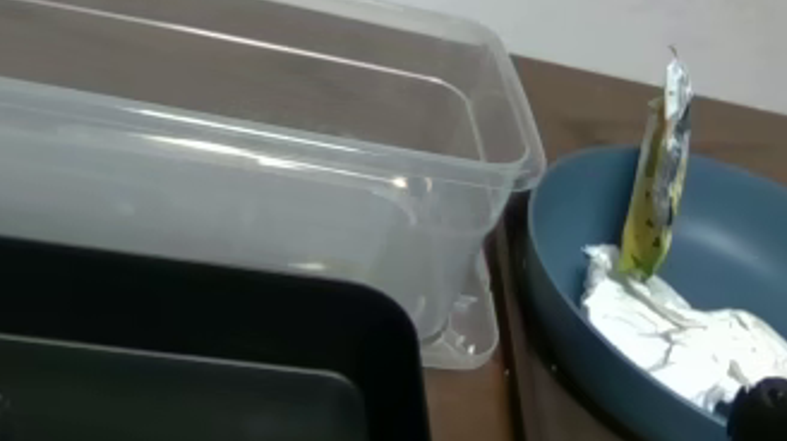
- After a vertical cut through the gripper's center, which piece, left or right, should I keep to get rid of the white tissue located at (x=709, y=351)?
- left
- If the gripper sweeps from the far left of the camera view to the far right, does it pass the white tissue located at (x=709, y=351) before or after passing its current position?
- after
- Where would the blue curved dish located at (x=766, y=257) land, bottom or top, once the image is given a quarter-turn clockwise?
- bottom
